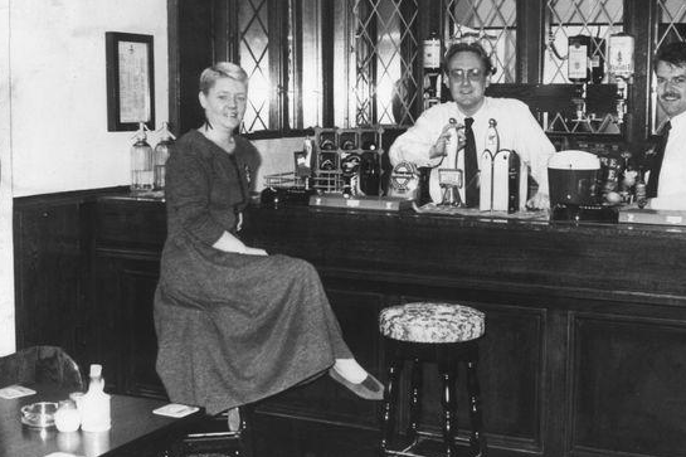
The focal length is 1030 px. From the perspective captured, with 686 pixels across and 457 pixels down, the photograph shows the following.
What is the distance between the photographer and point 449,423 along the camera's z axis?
3.74 metres

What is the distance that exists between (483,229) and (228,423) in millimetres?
1339

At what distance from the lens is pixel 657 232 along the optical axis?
3939 mm

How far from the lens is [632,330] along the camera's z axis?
4020mm

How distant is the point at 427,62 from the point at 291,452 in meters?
3.10

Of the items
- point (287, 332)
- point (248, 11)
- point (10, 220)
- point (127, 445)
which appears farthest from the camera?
point (248, 11)

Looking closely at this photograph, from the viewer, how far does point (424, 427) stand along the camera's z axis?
4456mm

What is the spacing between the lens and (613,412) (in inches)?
161

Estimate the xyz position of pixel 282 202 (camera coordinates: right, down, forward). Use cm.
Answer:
(-28, -12, 473)

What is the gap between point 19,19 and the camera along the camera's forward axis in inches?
191

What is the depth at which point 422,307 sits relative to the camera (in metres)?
3.92

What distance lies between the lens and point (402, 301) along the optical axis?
14.6 feet

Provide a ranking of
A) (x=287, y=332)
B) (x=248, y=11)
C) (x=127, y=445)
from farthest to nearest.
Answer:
(x=248, y=11) > (x=287, y=332) > (x=127, y=445)

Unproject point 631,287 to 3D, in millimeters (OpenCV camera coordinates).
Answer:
(1124, 231, 3999)

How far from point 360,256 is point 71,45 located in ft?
6.25

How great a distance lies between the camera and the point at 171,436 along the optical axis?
10.4 ft

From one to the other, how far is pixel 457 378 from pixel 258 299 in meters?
0.88

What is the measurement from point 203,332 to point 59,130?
159cm

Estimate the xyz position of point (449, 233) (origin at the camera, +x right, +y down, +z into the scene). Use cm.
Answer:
(45, 2, 432)

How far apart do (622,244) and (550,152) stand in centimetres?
123

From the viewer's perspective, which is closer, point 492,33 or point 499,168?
point 499,168

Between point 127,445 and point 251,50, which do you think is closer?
point 127,445

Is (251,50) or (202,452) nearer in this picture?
(202,452)
